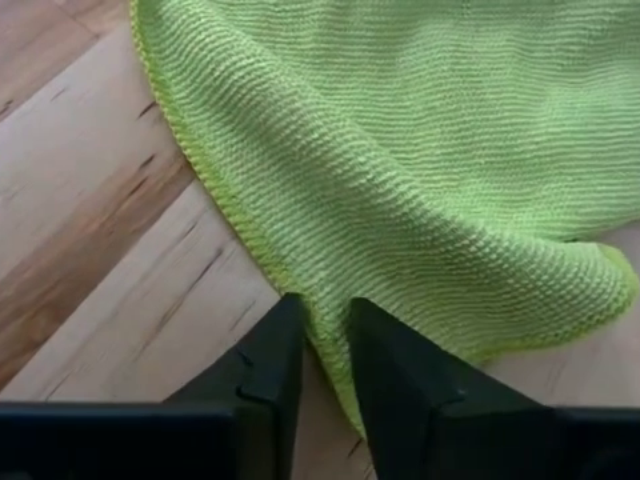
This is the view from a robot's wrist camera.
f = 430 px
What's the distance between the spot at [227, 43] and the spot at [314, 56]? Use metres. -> 0.023 m.
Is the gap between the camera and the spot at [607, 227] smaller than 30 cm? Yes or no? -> Yes.
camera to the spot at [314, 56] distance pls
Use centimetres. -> 10.9 cm.
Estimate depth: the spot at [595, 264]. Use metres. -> 0.110 m.
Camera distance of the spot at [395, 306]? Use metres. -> 0.106 m.
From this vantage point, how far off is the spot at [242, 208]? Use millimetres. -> 97 mm.
